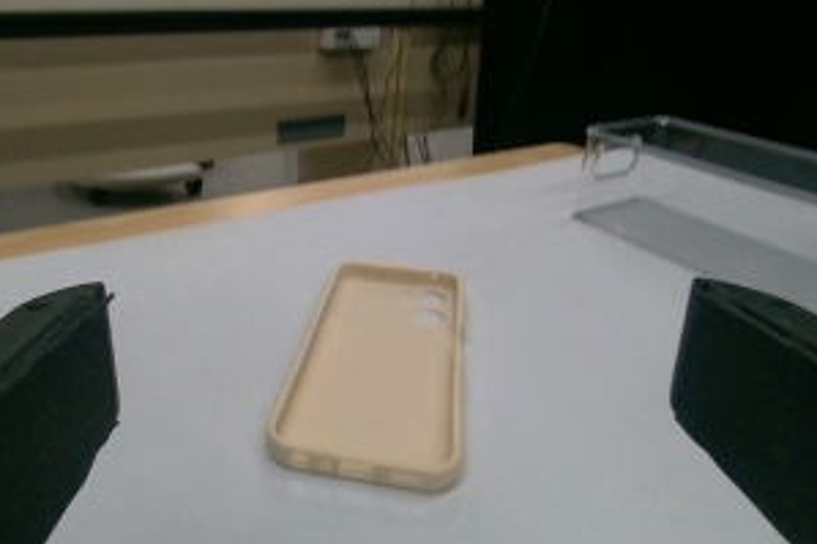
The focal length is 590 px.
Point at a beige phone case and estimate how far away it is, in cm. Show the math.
Position in the image: (367, 408)
Endpoints: (293, 367), (459, 383)
Size in pixels = sqrt((459 - 293)^2 + (383 - 367)^2) = 167 px
Physical size: about 8.1 cm
Distance = focal length * physical size / size in pixels = 590 * 8.1 / 167 = 28.6 cm
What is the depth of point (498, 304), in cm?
35.9
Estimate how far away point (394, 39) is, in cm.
164.8
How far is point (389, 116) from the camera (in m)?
1.76
